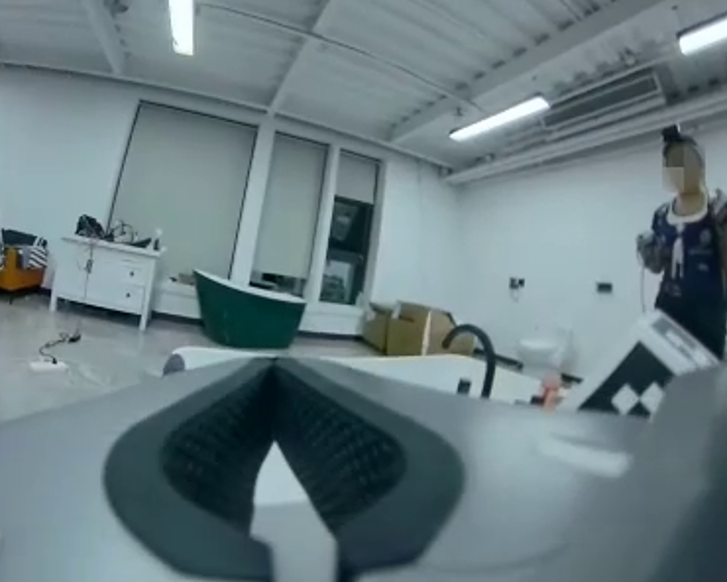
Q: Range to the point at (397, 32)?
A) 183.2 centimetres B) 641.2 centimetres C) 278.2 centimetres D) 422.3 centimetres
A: A)
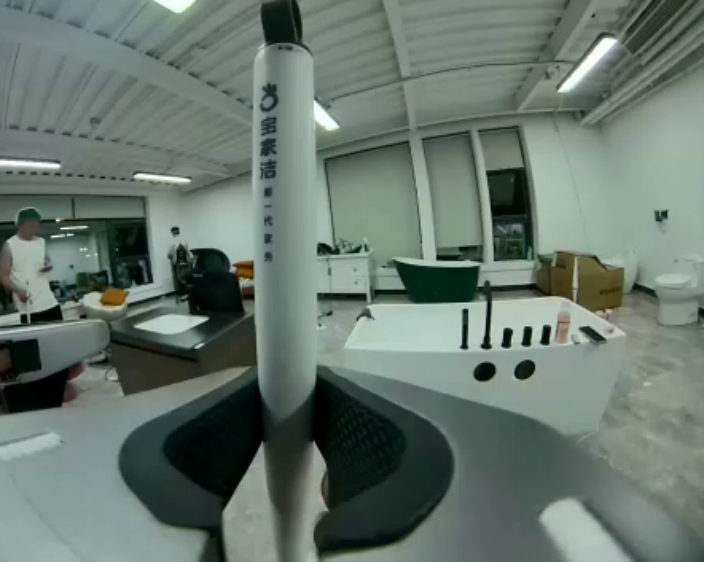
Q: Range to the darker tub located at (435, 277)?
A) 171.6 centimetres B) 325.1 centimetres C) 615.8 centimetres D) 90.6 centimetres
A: B)
